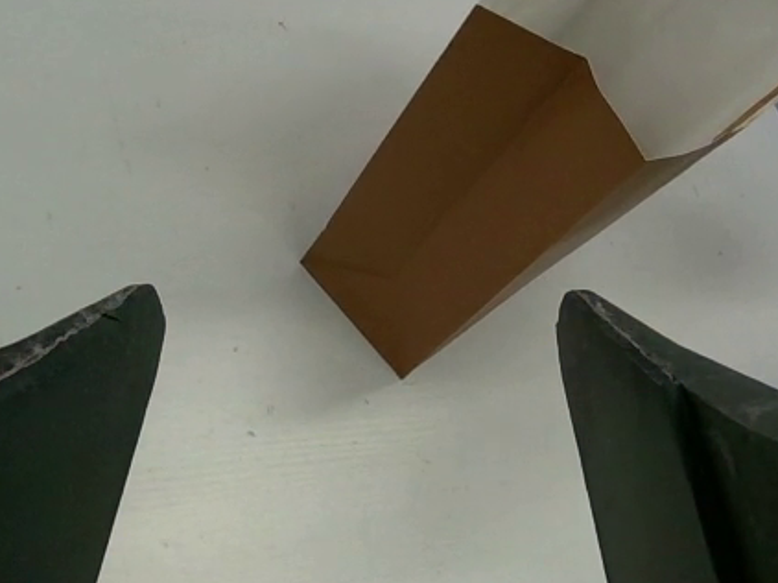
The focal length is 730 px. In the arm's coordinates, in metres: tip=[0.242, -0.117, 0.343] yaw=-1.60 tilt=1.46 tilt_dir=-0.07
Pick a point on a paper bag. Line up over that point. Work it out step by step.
Paper bag: pixel (631, 50)
Where the gripper would land: (154, 540)
Gap right in the picture ≈ 0.238 m
Gap up in the picture ≈ 0.295 m
Picture right, in the arm's axes = (cos(yaw), sin(yaw)) = (cos(-1.60), sin(-1.60)) = (-0.029, -1.000)
Picture up, in the arm's axes = (-sin(yaw), cos(yaw)) = (1.000, -0.029)
Move = gap right * picture right + gap up * picture up = 0.238 * (-0.029, -1.000) + 0.295 * (1.000, -0.029) = (0.288, -0.247) m
New position = tip + move = (0.242, -0.117) + (0.288, -0.247) = (0.530, -0.364) m
Distance to move = sqrt(0.288^2 + (-0.247)^2) = 0.379 m
Lined up already (within 0.02 m)? 0.379 >= 0.02, so no
